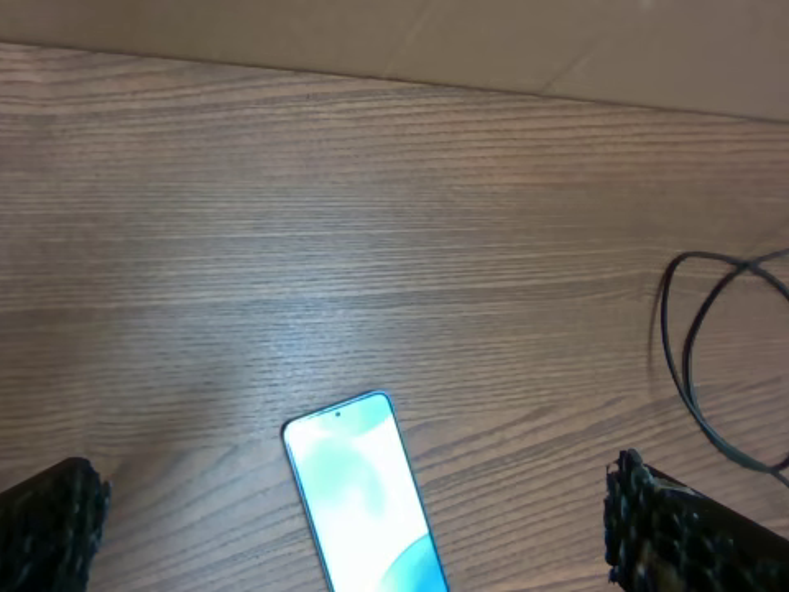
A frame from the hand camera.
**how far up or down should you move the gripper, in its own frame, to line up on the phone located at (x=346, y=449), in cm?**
Shift 16.9 centimetres down.

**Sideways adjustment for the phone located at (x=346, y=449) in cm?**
From here, 0.8 centimetres to the left.

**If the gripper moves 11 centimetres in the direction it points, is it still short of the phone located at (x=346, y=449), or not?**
yes

